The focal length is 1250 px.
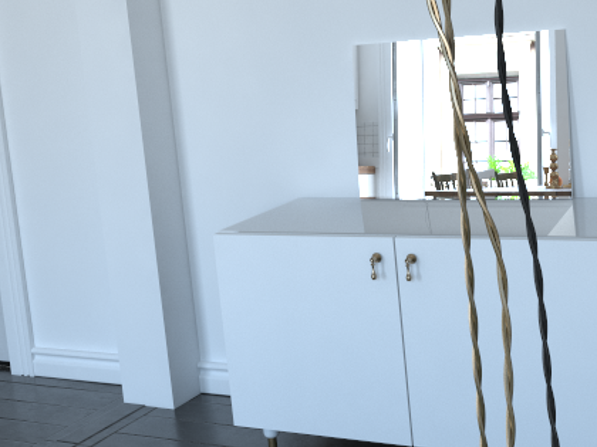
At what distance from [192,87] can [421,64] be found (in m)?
0.88

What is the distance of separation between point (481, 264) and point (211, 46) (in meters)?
1.41

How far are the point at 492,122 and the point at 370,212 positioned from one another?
10.9ft

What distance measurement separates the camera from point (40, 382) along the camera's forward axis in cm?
496

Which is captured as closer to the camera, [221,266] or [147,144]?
[221,266]

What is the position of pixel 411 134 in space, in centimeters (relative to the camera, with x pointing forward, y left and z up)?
(401, -36, 29)

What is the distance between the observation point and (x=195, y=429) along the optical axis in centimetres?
428

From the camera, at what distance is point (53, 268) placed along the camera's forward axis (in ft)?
16.1

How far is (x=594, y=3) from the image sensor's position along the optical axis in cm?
368

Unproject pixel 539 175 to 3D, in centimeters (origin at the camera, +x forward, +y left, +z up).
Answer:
(383, -72, 15)

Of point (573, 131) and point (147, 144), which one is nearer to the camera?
point (573, 131)

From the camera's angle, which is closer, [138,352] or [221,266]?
[221,266]

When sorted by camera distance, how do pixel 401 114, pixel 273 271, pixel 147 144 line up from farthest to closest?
pixel 147 144
pixel 401 114
pixel 273 271

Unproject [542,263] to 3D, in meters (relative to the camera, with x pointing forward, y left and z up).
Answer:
(3.34, -0.63, -0.10)

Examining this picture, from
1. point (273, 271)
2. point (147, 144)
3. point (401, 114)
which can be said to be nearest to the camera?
point (273, 271)

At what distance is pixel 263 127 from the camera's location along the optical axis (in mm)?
4301

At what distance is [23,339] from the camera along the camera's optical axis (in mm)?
5029

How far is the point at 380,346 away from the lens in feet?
11.9

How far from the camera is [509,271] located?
11.1ft

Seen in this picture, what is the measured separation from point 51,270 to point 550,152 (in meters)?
2.09

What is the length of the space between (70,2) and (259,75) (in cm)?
85

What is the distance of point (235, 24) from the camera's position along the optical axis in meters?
4.27

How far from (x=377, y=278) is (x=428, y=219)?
3857 mm
